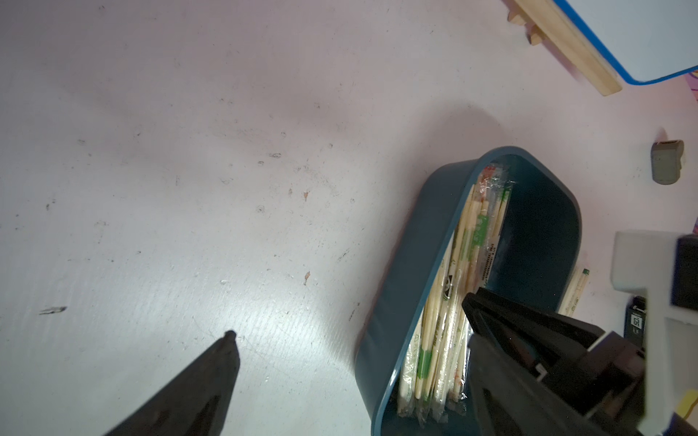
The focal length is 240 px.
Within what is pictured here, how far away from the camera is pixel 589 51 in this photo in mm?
226

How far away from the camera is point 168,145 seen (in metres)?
0.152

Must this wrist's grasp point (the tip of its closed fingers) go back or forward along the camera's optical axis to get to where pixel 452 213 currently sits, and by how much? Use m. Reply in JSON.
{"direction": "forward", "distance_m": 0.072}

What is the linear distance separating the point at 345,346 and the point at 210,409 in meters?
0.155

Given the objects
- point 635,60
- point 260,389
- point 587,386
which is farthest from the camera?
point 635,60

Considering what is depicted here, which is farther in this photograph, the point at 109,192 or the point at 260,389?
the point at 260,389

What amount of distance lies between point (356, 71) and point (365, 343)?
0.687 feet

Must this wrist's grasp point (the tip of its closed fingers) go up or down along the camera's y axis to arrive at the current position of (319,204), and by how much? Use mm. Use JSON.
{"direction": "up", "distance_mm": 58}

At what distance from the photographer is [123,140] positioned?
143 mm

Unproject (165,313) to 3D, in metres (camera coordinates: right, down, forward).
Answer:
(-0.124, 0.062, 0.163)

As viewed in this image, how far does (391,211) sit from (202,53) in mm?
173

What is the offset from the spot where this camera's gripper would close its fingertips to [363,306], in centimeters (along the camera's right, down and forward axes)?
(1.3, 2.7, 12.7)

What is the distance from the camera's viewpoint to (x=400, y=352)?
163 millimetres

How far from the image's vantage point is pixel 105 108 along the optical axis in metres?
0.138

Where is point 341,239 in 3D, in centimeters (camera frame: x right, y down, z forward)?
(-0.6, 1.9, 20.5)

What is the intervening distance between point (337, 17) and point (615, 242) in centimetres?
51.4

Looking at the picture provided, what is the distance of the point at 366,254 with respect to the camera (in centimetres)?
21.6

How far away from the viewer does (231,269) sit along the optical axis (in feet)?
0.575

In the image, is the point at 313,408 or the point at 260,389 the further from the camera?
the point at 313,408

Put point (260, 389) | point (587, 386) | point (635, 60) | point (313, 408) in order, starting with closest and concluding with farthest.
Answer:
1. point (587, 386)
2. point (260, 389)
3. point (313, 408)
4. point (635, 60)

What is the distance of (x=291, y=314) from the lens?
0.647 feet

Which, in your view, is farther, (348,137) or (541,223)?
(541,223)

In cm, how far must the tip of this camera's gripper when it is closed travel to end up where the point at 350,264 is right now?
11.7

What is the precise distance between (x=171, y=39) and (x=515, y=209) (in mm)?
327

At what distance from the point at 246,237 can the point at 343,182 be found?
8.3cm

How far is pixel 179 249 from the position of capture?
0.161m

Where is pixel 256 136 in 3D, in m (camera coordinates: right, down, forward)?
(-0.065, -0.051, 0.170)
